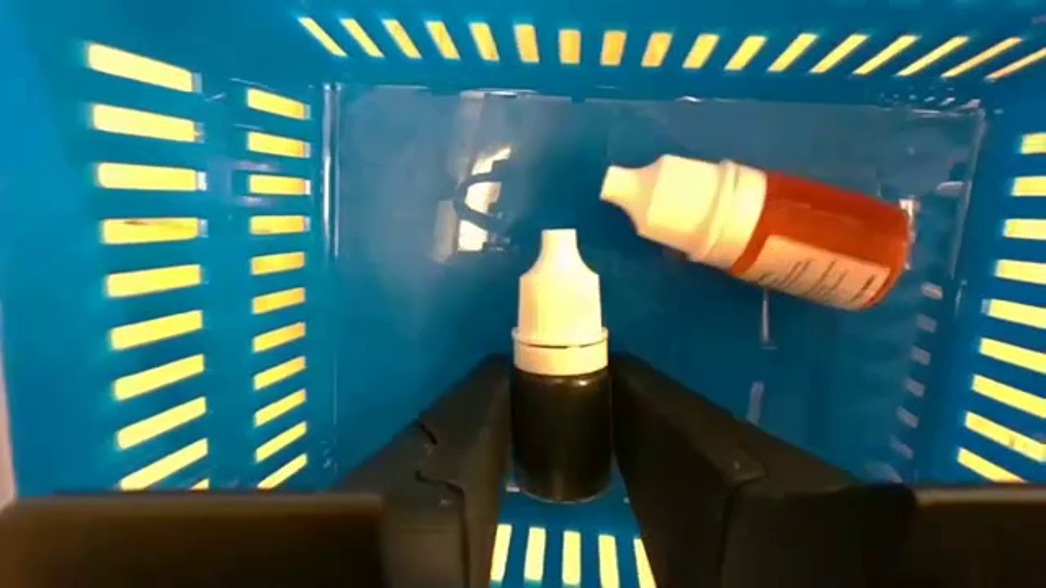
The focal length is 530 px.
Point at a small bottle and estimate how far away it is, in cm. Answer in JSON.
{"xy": [561, 374], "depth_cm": 9.4}
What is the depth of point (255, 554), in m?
0.036
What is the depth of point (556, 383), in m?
0.094
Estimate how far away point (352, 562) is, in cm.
3.6
